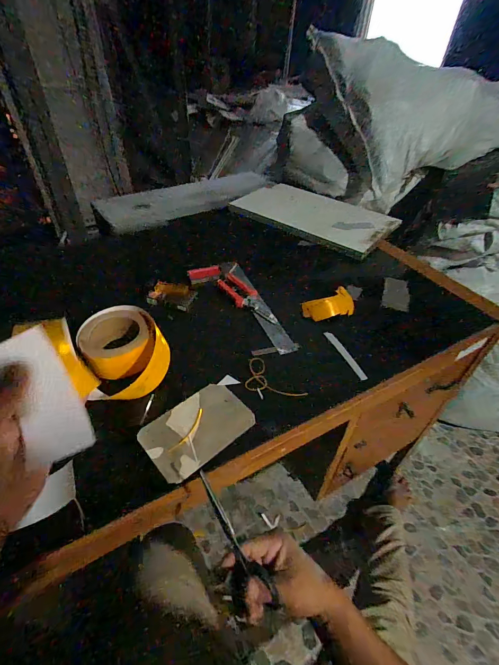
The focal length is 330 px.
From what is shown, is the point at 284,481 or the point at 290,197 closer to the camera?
the point at 290,197

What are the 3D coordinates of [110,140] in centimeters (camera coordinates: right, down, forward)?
(-43.8, -60.7, 104.7)

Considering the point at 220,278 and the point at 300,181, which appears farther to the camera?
the point at 300,181

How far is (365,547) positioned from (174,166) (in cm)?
142.9

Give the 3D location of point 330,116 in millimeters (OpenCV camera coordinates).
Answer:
(253, -676, 1041)

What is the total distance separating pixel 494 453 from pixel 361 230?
3.568ft

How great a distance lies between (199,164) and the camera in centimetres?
123.1

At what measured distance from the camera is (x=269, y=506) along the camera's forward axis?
1148mm

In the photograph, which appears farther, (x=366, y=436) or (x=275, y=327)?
(x=366, y=436)

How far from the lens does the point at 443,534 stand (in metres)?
1.12

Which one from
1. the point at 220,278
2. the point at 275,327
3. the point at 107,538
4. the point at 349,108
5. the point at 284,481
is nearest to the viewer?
the point at 107,538

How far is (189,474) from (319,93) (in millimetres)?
1157

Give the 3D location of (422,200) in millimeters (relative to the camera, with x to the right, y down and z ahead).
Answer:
(641, -488, 1231)

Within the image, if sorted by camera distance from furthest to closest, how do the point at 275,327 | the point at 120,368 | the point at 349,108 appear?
the point at 349,108, the point at 275,327, the point at 120,368

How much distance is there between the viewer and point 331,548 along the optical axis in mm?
1065

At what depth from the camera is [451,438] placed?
4.382 ft

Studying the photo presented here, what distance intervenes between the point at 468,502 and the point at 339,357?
1007 mm

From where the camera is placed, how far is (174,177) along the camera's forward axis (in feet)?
4.01

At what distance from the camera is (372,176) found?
1.02m

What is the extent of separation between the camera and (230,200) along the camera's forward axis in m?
1.08

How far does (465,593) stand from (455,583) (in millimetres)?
29

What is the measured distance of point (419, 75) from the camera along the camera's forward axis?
908mm

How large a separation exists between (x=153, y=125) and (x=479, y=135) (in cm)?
110.8
